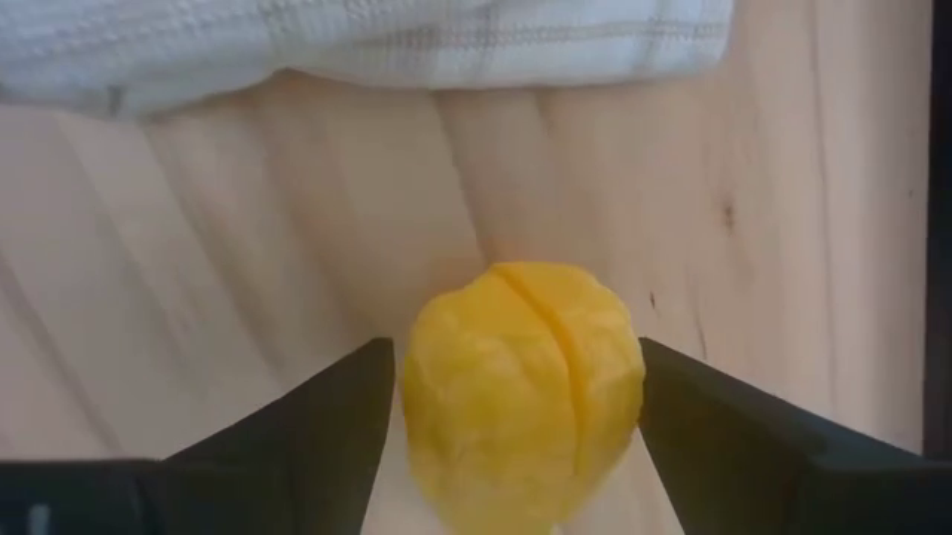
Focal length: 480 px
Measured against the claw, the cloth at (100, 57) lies left.
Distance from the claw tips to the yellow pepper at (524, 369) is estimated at 1 inch.
